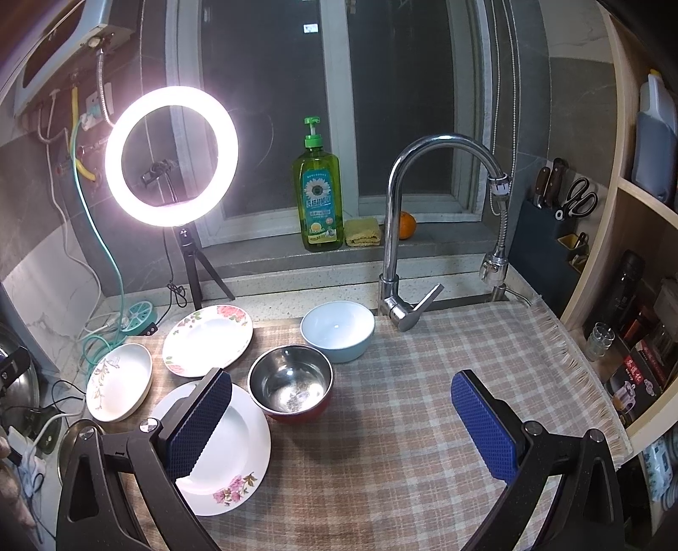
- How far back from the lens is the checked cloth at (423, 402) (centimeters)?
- It's roughly 33.2cm from the lens.
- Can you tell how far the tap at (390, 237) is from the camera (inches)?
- Maybe 15.4in.
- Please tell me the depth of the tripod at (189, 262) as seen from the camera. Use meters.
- I'd say 0.467m.
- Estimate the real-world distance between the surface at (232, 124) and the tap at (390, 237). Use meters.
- That's roughly 0.314m.
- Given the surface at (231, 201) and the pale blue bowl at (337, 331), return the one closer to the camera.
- The closer one is the pale blue bowl at (337, 331).
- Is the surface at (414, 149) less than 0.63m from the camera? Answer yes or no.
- Yes.
